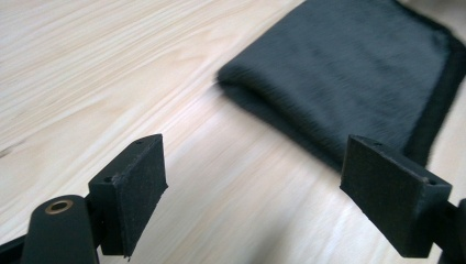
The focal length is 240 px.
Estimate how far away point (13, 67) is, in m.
0.184
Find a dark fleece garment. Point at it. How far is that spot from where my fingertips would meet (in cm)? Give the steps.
Where the fingertips would meet: at (254, 145), depth ≈ 11.2 cm
Dark fleece garment: at (353, 69), depth ≈ 20.4 cm
Ahead = object depth − fingertip depth = 20.4 − 11.2 = 9.2 cm
Right of the fingertips ≈ 9.4 cm
Down from the fingertips ≈ -6.0 cm
Total distance = √(ahead² + right² + down²) = √(9.2² + 9.4² + (-6.0)²) = 14.5 cm
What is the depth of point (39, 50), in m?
0.196
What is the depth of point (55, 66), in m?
0.187
